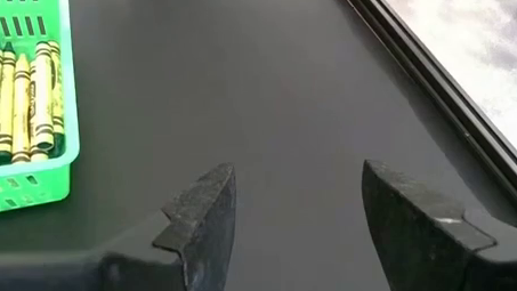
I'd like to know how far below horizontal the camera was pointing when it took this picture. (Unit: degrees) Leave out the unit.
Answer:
53
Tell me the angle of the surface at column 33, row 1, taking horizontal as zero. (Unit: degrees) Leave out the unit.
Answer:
81
